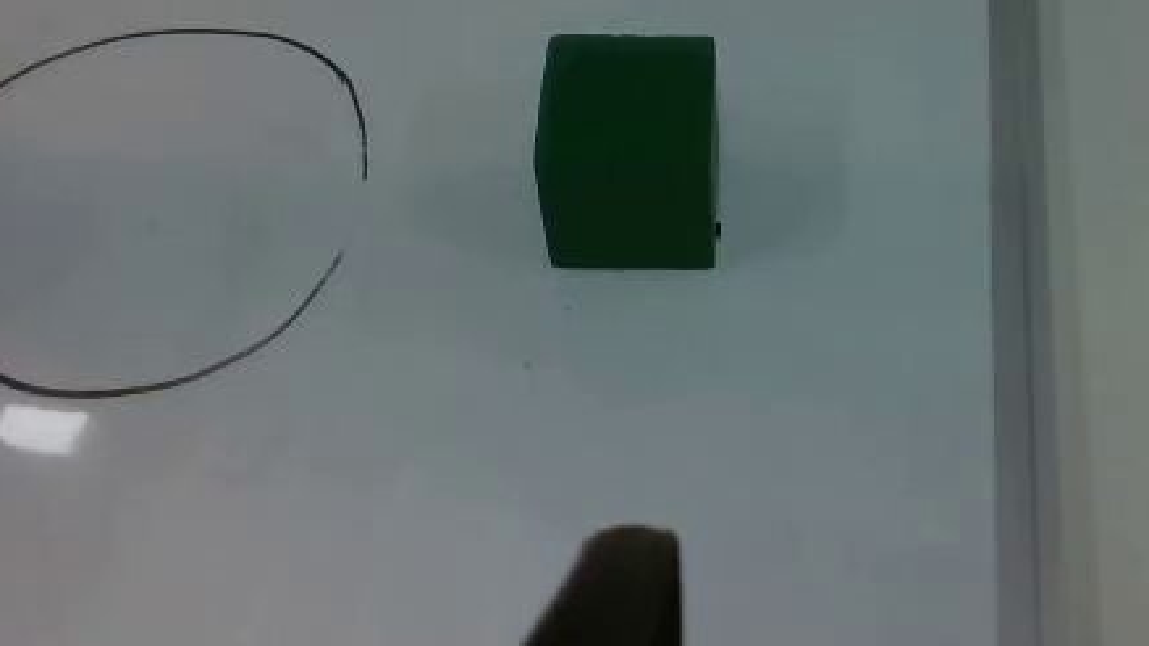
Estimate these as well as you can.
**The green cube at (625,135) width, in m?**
0.049

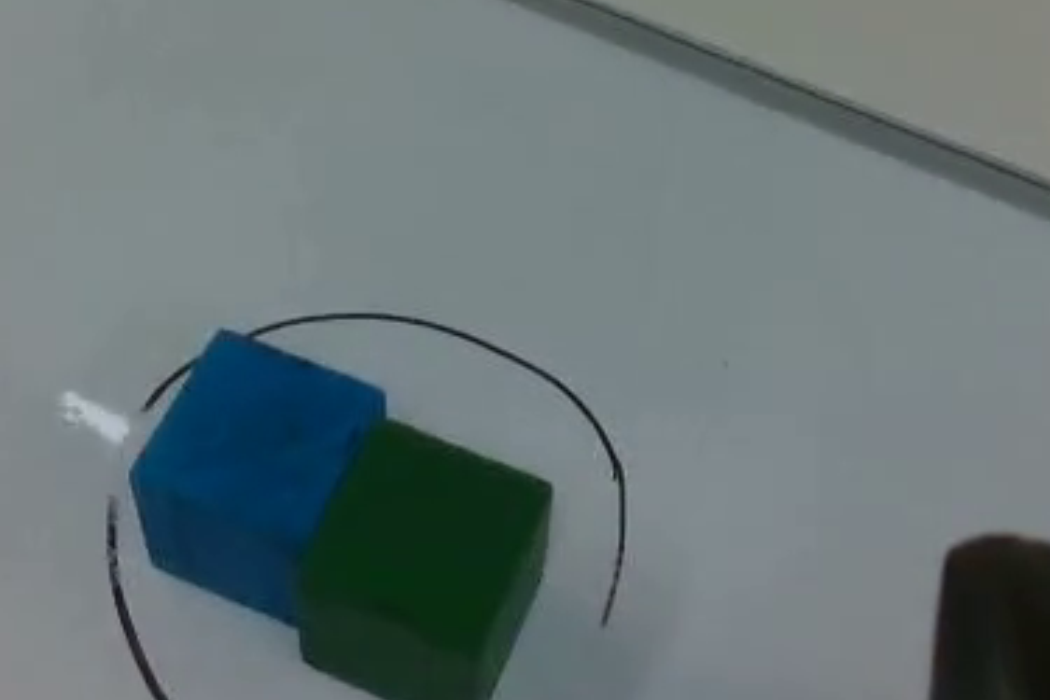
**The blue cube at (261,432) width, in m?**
0.047

